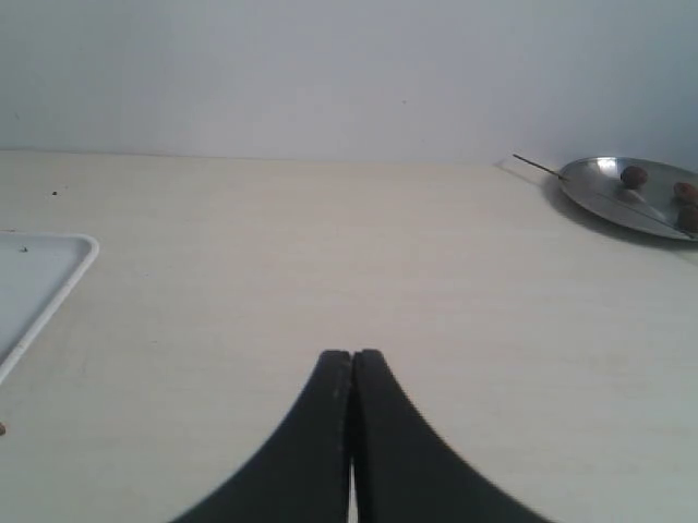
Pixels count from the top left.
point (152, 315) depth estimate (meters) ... 0.412
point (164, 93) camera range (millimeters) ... 627
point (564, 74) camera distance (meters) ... 0.616
